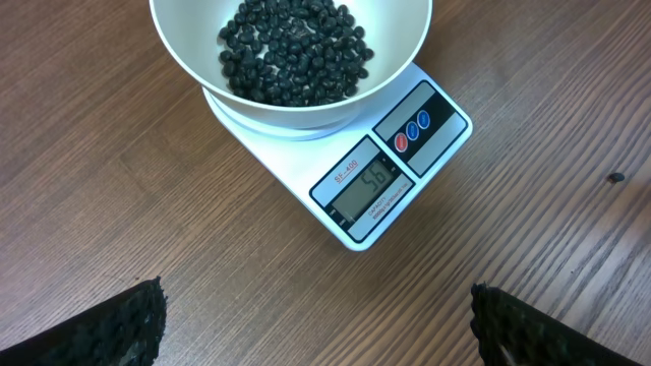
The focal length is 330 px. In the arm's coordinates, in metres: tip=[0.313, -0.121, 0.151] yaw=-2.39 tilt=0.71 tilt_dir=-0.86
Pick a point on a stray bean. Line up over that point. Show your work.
Stray bean: at (615, 177)
Going straight down, the gripper lands at: (316, 280)
Gap right in the picture ≈ 0.269 m
Gap up in the picture ≈ 0.092 m
Picture right, in the arm's axes = (cos(yaw), sin(yaw)) = (cos(-2.39), sin(-2.39)) = (-0.731, -0.683)
Picture up, in the arm's axes = (-sin(yaw), cos(yaw)) = (0.683, -0.731)
Move = gap right × picture right + gap up × picture up = 0.269 × (-0.731, -0.683) + 0.092 × (0.683, -0.731) = (-0.134, -0.251) m
New position = tip + move = (0.313, -0.121) + (-0.134, -0.251) = (0.179, -0.372) m
Distance to move = √((-0.134)² + (-0.251)²) = 0.285 m
Lined up already (within 0.02 m)? 0.285 ≥ 0.02, so no
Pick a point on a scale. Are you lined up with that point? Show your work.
Scale: at (392, 168)
Going straight down, the gripper lands at: (316, 280)
Gap right in the picture ≈ 0.058 m
Gap up in the picture ≈ 0.087 m
Picture right, in the arm's axes = (cos(yaw), sin(yaw)) = (cos(-2.39), sin(-2.39)) = (-0.731, -0.683)
Picture up, in the arm's axes = (-sin(yaw), cos(yaw)) = (0.683, -0.731)
Move = gap right × picture right + gap up × picture up = 0.058 × (-0.731, -0.683) + 0.087 × (0.683, -0.731) = (0.017, -0.103) m
New position = tip + move = (0.313, -0.121) + (0.017, -0.103) = (0.330, -0.224) m
Distance to move = √(0.017² + (-0.103)²) = 0.104 m
Lined up (within 0.02 m)? 0.104 ≥ 0.02, so no
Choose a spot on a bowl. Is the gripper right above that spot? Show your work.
Bowl: at (306, 114)
Going straight down, the gripper lands at: (316, 280)
Gap right in the picture ≈ -0.008 m
Gap up in the picture ≈ 0.091 m
Picture right, in the arm's axes = (cos(yaw), sin(yaw)) = (cos(-2.39), sin(-2.39)) = (-0.731, -0.683)
Picture up, in the arm's axes = (-sin(yaw), cos(yaw)) = (0.683, -0.731)
Move = gap right × picture right + gap up × picture up = -0.008 × (-0.731, -0.683) + 0.091 × (0.683, -0.731) = (0.068, -0.061) m
New position = tip + move = (0.313, -0.121) + (0.068, -0.061) = (0.381, -0.182) m
Distance to move = √(0.068² + (-0.061)²) = 0.091 m
Lined up (within 0.02 m)? 0.091 ≥ 0.02, so no
